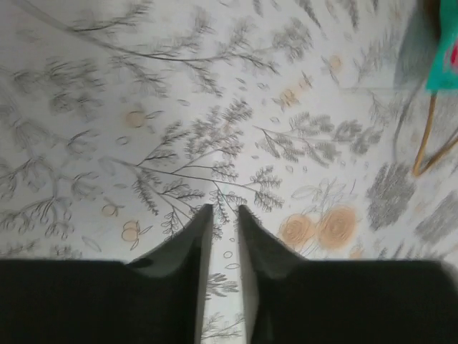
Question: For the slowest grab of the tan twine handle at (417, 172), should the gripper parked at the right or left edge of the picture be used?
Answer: Left.

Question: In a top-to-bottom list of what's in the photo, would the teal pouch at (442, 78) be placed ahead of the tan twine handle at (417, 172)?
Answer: Yes.

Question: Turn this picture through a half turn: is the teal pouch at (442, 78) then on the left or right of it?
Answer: Left.

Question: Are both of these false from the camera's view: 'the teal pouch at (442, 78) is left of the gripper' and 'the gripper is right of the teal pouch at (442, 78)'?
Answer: Yes.

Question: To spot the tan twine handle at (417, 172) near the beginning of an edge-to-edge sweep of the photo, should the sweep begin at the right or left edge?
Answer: Right.

